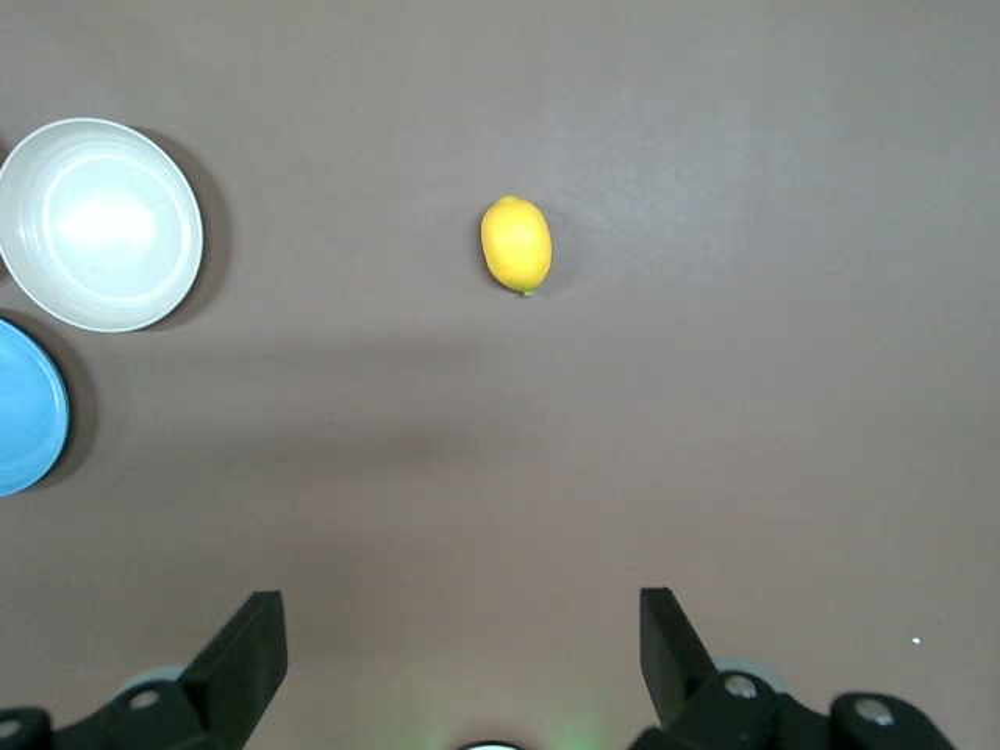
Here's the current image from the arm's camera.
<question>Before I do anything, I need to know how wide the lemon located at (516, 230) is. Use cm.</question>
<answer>Approximately 6.1 centimeters</answer>
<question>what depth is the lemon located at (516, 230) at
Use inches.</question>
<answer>Approximately 21.1 inches</answer>
